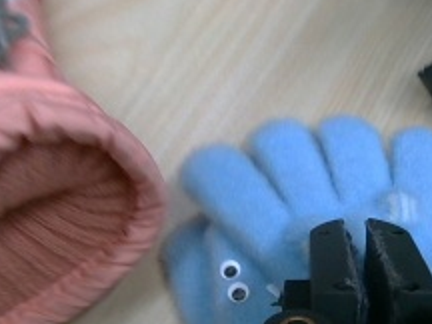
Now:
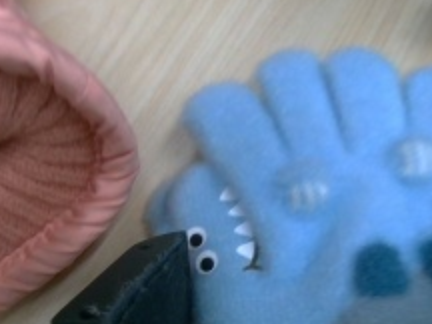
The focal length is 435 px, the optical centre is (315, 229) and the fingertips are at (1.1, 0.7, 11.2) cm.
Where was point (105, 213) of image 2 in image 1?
[134, 254]
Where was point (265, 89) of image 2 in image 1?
[259, 154]
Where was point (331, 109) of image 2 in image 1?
[323, 167]
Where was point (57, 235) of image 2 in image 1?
[90, 272]
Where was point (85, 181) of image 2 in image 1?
[118, 226]
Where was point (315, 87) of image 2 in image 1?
[307, 150]
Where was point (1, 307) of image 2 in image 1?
out of view
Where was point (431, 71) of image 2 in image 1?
[413, 132]
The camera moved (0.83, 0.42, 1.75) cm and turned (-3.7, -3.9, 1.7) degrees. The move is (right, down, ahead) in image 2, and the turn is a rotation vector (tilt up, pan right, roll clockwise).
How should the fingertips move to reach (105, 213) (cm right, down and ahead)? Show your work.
Match in image 1: (134, 254)
Lens distortion: small
Corrected for the turn = (134, 254) rotated by (3.7, 3.9, -1.7) degrees = (169, 230)
Parallax in x = 169 - 105 = 64 px
Pixels from centre = 169 - 315 = -146 px
Depth = (focal length · move right - pixels from centre · move ahead) / parallax = (435 · 0.83 - (-146) · 1.75) / 64 = (361.05 - (-255.5)) / 64 = 616.55 / 64 = 9.6 cm
Right of the camera = (x - centre x) · depth / focal length = (105 - 315) · 9.6 / 435 = -4.6 cm
Down from the camera = (y - centre y) · depth / focal length = (213 - 229) · 9.6 / 435 = -0.4 cm
From the fingertips = (right, down, depth) - fingertips = (-4.6, -0.4, 9.6) - (1.1, 0.7, 11.2) = (-5.7, -1.1, -1.6) cm
Would closing now pinch that exact spot? no
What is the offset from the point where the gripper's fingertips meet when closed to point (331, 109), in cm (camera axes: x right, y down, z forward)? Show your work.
Match in image 1: (323, 167)
Lens distortion: small
Corrected for the turn = (323, 167) rotated by (3.7, 3.9, -1.7) degrees = (351, 137)
Parallax in y = 137 - 109 = 28 px
Pixels from centre = 137 - 229 = -92 px
Depth = (focal length · move down - pixels from centre · move ahead) / parallax = (435 · 0.42 - (-92) · 1.75) / 28 = (182.7 - (-161)) / 28 = 343.7 / 28 = 12.3 cm
Right of the camera = (x - centre x) · depth / focal length = (331 - 315) · 12.3 / 435 = 0.5 cm
Down from the camera = (y - centre y) · depth / focal length = (109 - 229) · 12.3 / 435 = -3.4 cm
From the fingertips = (right, down, depth) - fingertips = (0.5, -3.4, 12.3) - (1.1, 0.7, 11.2) = (-0.6, -4.1, 1.1) cm
Would closing now pinch that exact spot? no
